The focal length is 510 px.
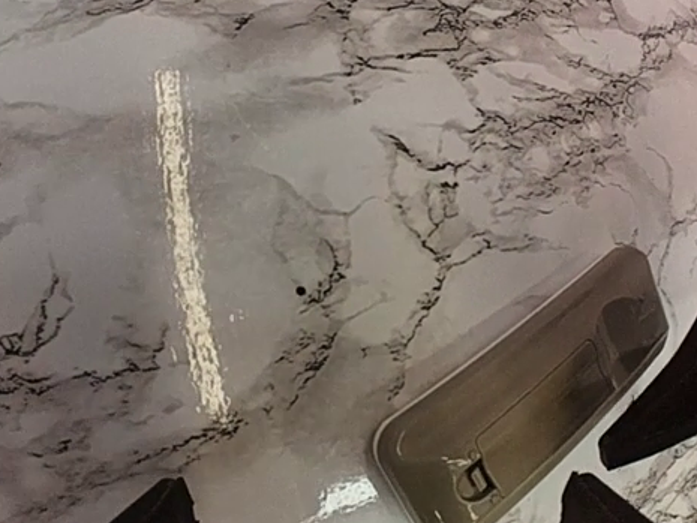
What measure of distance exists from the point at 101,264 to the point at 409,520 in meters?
0.119

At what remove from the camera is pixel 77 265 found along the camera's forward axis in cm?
11.9

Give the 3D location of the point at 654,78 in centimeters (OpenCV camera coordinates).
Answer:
(16.4, -9.8, 22.5)

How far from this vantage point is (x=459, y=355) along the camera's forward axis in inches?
6.25

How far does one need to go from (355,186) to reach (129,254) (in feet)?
0.225

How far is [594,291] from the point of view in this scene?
0.163 metres

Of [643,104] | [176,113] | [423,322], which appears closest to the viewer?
[176,113]

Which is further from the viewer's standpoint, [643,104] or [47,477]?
[643,104]

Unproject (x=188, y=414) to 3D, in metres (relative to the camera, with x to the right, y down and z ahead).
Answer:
(-0.043, 0.040, 0.126)

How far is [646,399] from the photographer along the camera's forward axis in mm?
120

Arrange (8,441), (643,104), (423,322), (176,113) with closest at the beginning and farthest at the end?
(8,441)
(176,113)
(423,322)
(643,104)

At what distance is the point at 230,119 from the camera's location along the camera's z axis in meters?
0.138

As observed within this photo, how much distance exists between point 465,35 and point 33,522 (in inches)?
8.39

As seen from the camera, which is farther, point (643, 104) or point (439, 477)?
point (643, 104)

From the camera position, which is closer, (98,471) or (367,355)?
(98,471)

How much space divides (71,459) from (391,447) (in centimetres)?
8.6

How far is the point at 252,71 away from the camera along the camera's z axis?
142 mm

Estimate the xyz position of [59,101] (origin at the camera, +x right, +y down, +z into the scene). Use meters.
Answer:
(-0.080, -0.043, 0.120)

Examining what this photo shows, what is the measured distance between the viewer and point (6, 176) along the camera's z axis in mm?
113

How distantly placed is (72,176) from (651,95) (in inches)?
10.26

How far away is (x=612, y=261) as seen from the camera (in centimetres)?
17.3

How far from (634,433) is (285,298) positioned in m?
0.106

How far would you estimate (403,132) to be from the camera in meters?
0.160
